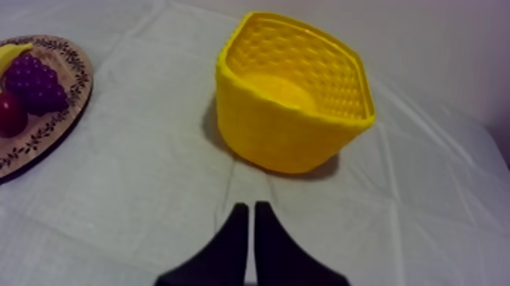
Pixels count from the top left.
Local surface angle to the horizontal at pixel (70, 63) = 7°
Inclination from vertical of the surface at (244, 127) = 9°
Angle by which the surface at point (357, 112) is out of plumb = 9°
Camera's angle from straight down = 45°
